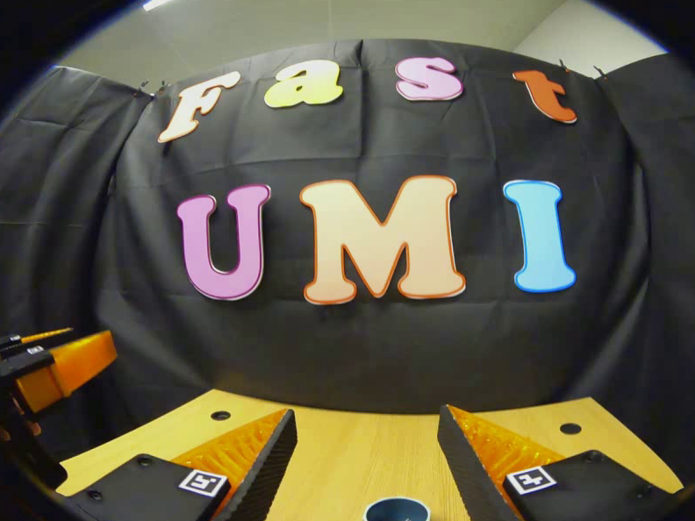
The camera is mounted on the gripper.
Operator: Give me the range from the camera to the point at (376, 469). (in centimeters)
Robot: 37.3 centimeters
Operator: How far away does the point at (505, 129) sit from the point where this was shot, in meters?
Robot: 0.592 meters
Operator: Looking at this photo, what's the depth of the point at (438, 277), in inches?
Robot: 23.5 inches
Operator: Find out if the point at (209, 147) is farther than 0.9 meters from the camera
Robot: no
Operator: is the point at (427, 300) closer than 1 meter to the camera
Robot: yes
